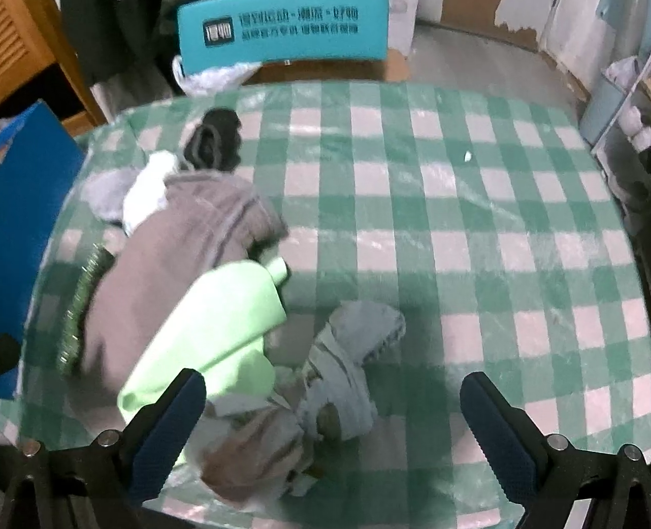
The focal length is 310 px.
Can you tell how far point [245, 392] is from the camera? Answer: It's 14.6 cm away.
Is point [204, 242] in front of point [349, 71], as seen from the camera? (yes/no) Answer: Yes.
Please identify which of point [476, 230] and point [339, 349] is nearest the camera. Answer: That would be point [339, 349].
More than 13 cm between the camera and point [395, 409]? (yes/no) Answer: Yes.
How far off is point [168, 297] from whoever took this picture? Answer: About 17.5 cm from the camera.
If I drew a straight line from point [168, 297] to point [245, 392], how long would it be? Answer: That's roughly 7.7 cm.
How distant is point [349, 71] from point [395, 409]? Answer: Around 52.8 cm.
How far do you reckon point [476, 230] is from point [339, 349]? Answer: My estimate is 15.6 cm.
